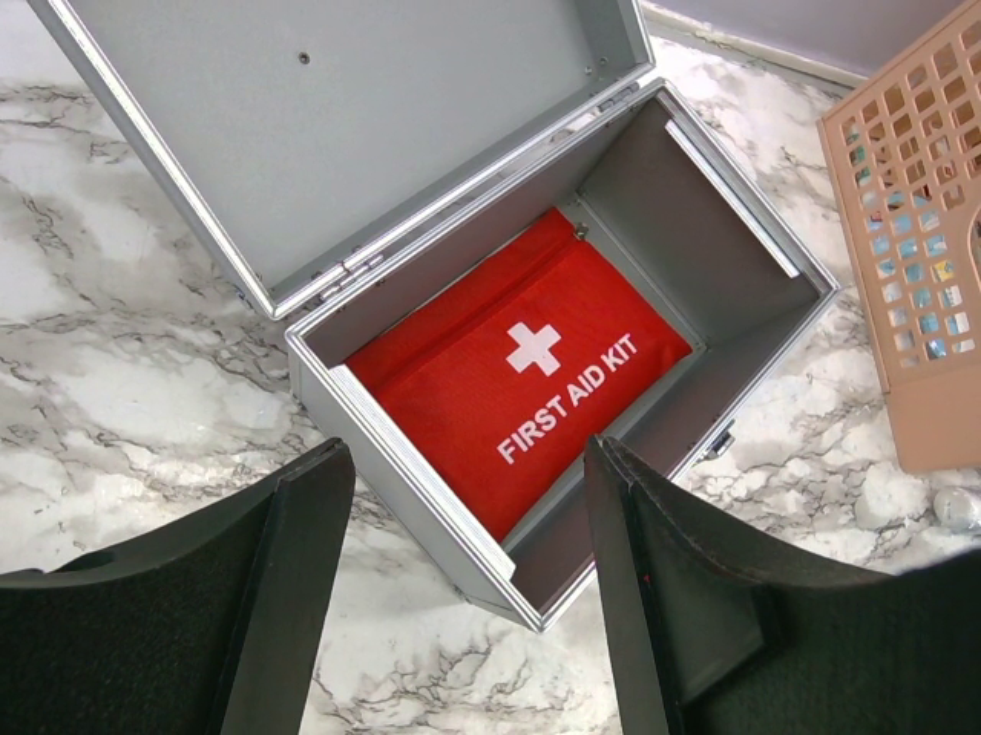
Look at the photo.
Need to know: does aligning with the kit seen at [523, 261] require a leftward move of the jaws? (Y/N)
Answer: N
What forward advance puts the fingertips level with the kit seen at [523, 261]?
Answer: 0.222 metres
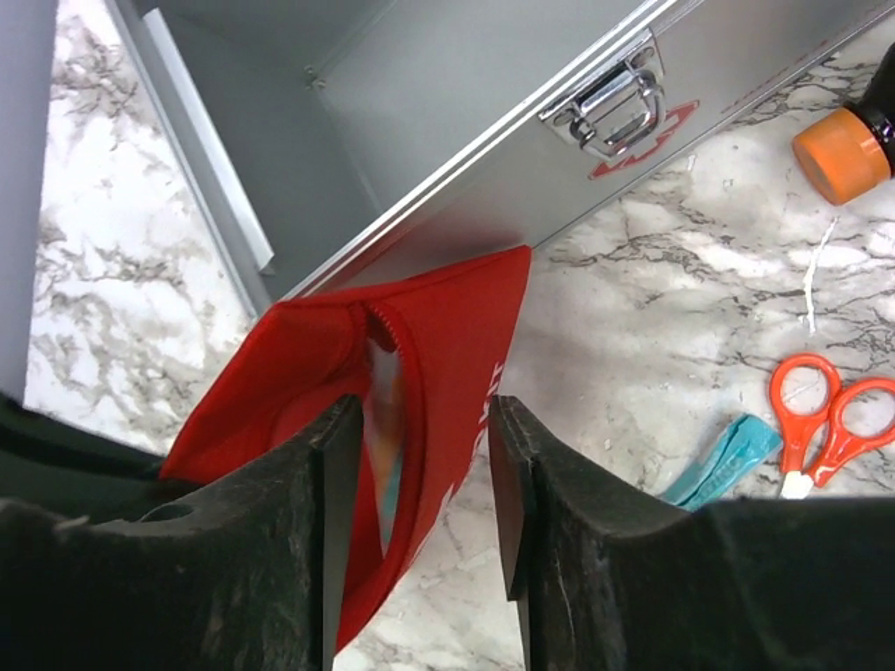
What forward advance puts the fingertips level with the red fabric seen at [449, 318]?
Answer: 0.028 metres
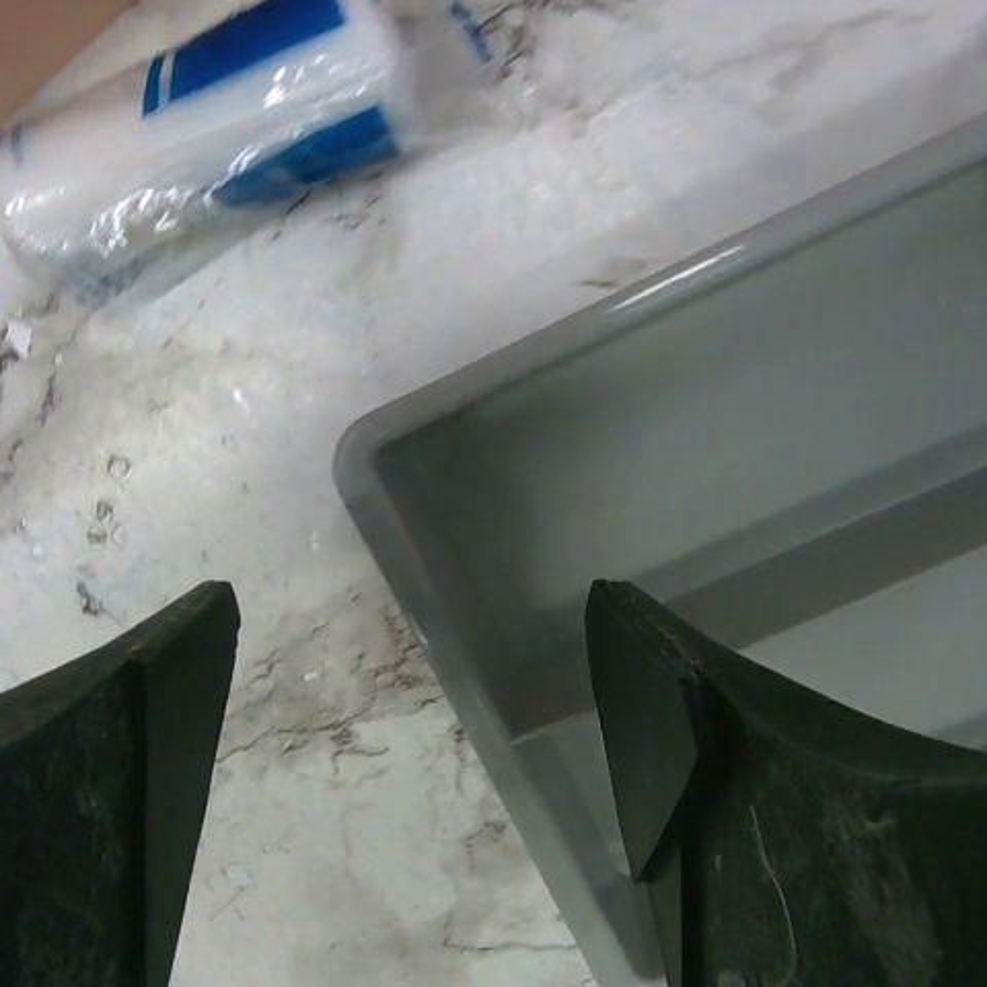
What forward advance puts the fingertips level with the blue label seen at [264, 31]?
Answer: 0.074 metres
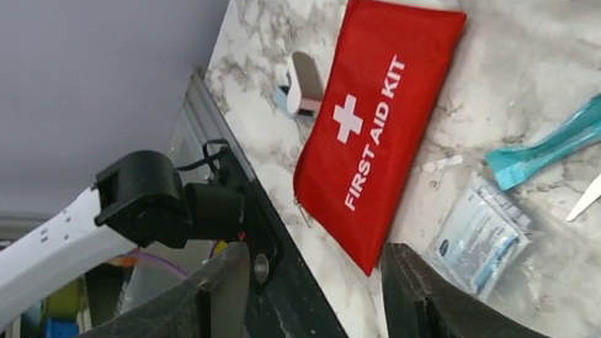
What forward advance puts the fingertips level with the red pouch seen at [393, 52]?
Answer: 0.203 metres
